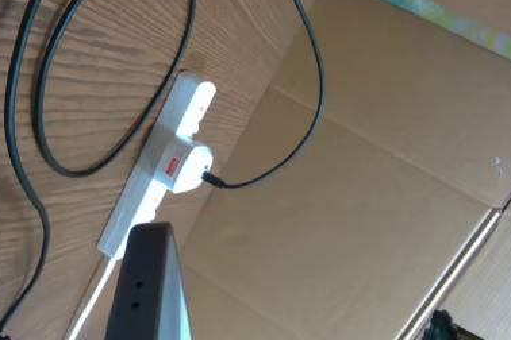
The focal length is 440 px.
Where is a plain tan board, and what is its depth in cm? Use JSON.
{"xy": [444, 103], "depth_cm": 70.5}
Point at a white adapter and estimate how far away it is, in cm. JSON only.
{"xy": [173, 162], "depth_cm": 40.6}
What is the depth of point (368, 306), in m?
0.773
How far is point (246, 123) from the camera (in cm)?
78.5
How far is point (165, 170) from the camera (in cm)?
40.9
